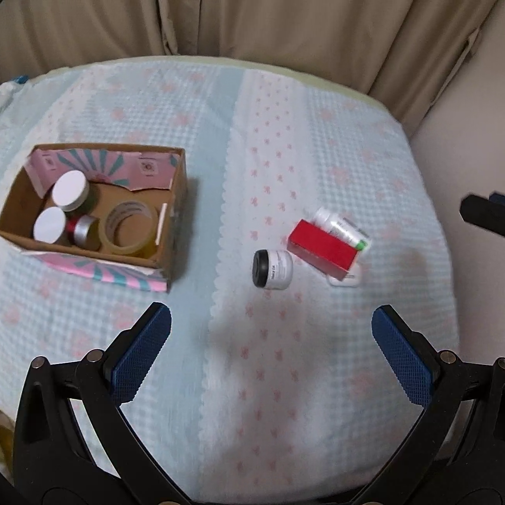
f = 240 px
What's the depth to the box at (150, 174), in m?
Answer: approximately 0.338m
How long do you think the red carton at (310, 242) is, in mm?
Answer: approximately 103mm
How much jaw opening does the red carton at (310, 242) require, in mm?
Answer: approximately 53mm
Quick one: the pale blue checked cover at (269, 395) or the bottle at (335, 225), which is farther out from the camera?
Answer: the bottle
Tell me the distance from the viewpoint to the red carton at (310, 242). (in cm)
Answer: approximately 34.7cm
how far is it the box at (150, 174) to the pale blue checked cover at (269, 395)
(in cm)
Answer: approximately 37.3cm
